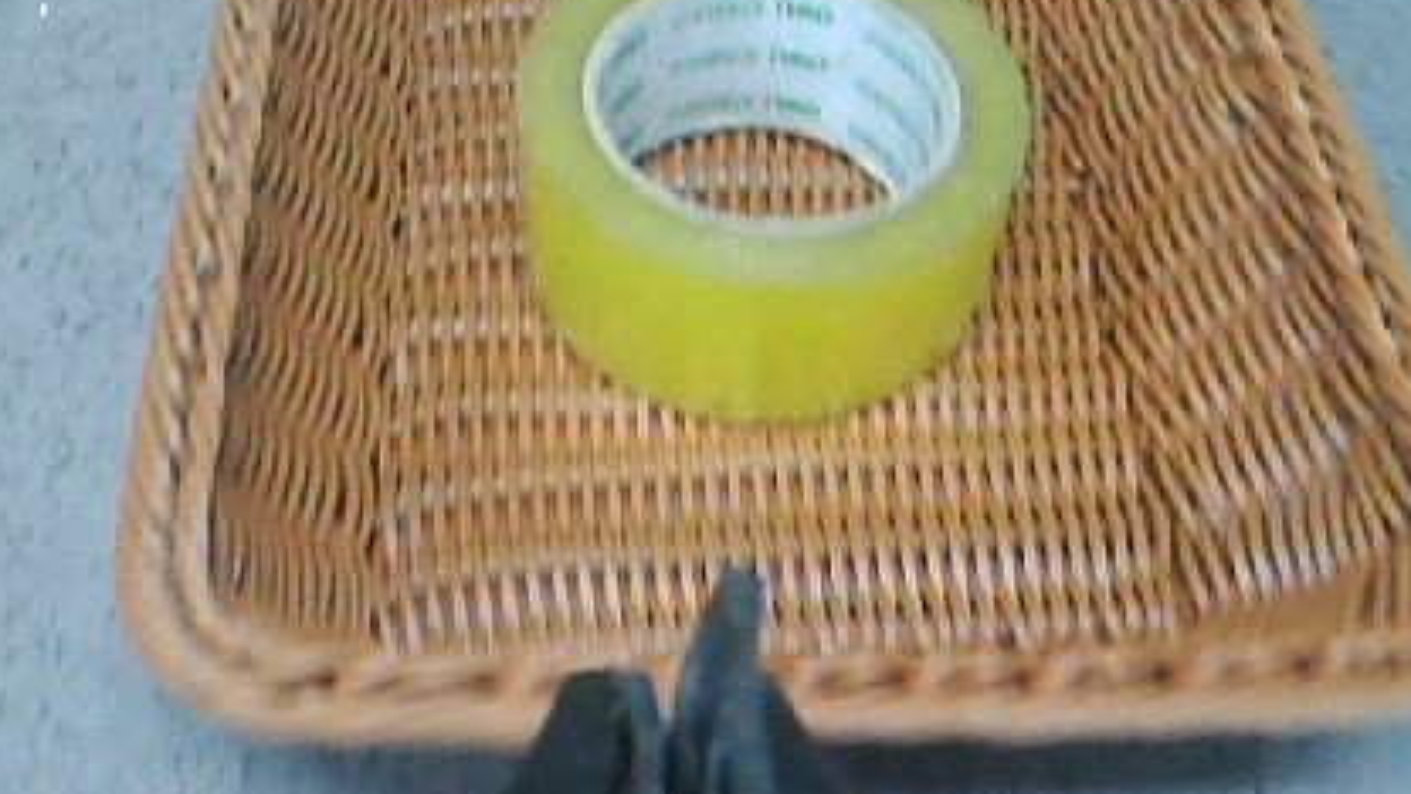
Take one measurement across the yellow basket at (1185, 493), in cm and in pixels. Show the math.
True size ≈ 24.2 cm
Opposite edges: (178, 210), (1378, 210)
Size in pixels = 1378 - 178 = 1200 px
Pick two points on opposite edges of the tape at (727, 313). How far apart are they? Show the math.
True size ≈ 10.3 cm
Opposite edges: (524, 176), (1019, 176)
Size in pixels = 1019 - 524 = 495 px
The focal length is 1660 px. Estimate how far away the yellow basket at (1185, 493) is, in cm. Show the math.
Depth = focal length × true size / size in pixels = 1660 × 24.2 / 1200 = 33.5 cm
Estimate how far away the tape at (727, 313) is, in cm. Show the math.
Depth = focal length × true size / size in pixels = 1660 × 10.3 / 495 = 34.5 cm
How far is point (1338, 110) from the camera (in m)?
0.36
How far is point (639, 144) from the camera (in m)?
0.40
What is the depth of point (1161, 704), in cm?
27.5
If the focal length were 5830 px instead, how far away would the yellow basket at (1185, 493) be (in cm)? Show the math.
Depth = focal length × true size / size in pixels = 5830 × 24.2 / 1200 = 117.6 cm
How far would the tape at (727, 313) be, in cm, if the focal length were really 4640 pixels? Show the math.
Depth = focal length × true size / size in pixels = 4640 × 10.3 / 495 = 96.5 cm
